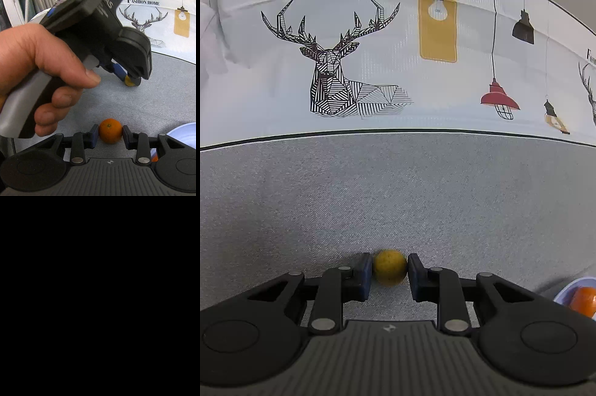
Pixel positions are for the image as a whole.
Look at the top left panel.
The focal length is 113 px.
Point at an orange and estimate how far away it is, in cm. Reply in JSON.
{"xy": [110, 130], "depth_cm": 13.8}
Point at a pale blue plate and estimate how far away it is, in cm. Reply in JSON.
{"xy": [192, 135], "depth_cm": 14.7}
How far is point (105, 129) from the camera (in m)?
0.14
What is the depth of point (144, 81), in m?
0.24
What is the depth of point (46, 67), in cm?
7.2
